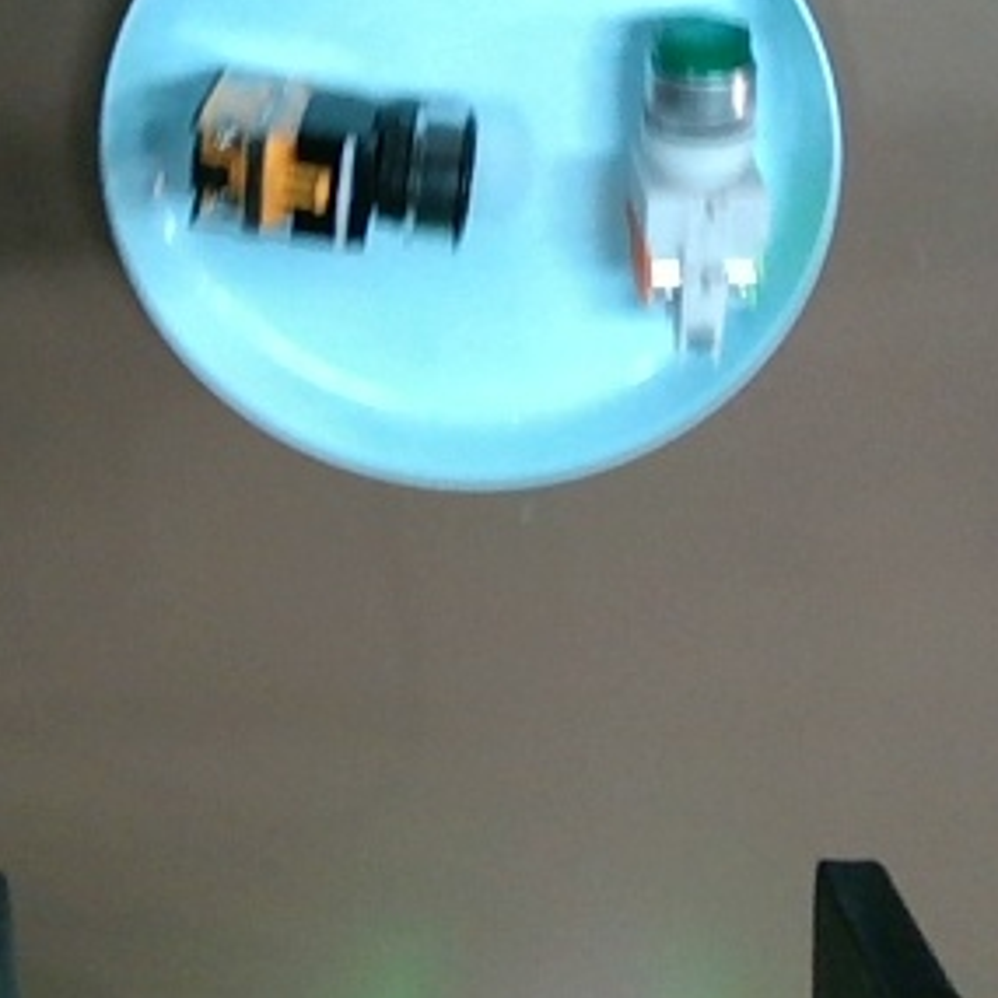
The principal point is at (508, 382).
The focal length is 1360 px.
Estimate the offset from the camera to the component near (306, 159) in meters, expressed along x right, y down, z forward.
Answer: (-0.048, -0.053, 0.322)
